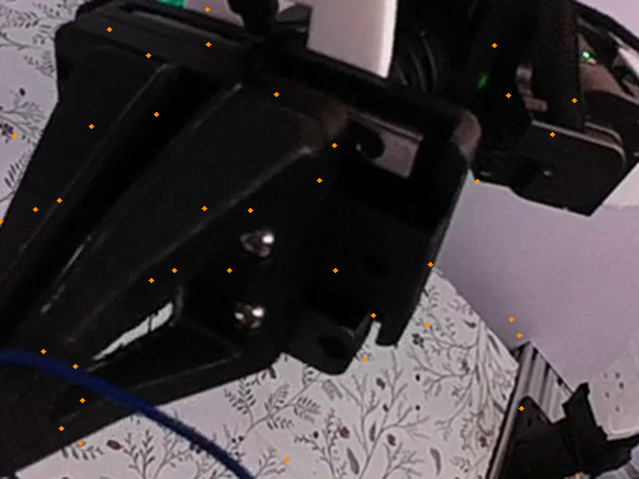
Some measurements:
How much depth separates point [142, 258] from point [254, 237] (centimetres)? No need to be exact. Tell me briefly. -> 2 cm, approximately.
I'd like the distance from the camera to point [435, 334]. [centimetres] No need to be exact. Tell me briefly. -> The camera is 69 cm from point [435, 334].
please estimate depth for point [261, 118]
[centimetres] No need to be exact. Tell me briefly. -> I'd say 11 cm.
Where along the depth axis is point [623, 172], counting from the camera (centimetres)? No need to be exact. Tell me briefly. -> Close to 21 cm.
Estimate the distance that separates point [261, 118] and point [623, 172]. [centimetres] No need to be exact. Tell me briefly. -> Roughly 16 cm.
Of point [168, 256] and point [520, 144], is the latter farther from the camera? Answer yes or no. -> yes
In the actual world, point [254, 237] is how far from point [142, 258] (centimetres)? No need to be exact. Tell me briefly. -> 3 cm
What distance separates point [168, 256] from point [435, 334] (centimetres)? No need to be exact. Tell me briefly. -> roughly 61 cm
